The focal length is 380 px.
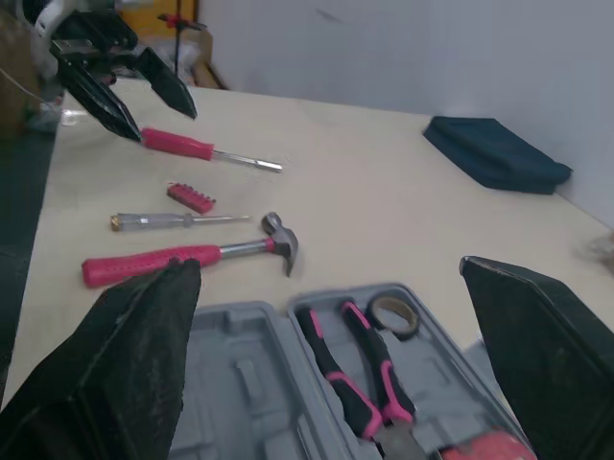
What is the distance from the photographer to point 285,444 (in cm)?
20.5

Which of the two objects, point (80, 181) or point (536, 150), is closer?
point (80, 181)

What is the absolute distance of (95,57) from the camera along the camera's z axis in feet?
1.00

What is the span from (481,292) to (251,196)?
1.143ft

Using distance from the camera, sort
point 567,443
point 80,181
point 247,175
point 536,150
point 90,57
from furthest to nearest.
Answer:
point 536,150, point 247,175, point 80,181, point 90,57, point 567,443

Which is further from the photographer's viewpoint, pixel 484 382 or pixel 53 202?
pixel 53 202

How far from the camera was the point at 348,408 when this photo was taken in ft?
0.76

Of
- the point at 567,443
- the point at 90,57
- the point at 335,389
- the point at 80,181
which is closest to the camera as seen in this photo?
the point at 567,443

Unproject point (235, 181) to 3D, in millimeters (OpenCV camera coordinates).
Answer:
(-82, -61, 438)

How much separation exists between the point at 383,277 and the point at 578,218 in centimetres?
44.1

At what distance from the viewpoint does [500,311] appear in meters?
0.08

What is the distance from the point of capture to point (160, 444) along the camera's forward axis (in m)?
0.07

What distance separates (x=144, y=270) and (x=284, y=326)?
0.388 ft

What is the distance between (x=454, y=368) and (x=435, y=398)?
34mm

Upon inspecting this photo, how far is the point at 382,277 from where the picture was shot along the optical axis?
36.0 centimetres

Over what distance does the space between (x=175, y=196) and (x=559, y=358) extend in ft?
1.20

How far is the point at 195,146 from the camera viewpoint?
17.83 inches

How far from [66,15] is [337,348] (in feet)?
1.07

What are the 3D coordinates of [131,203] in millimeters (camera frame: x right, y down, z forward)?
(-168, -29, 364)

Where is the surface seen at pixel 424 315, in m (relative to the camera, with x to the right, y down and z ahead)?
(0.098, 0.067, 0.311)

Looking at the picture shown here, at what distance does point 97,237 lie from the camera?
0.32m

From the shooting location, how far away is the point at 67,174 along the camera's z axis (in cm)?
37.5

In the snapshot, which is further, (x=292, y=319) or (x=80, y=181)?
(x=80, y=181)
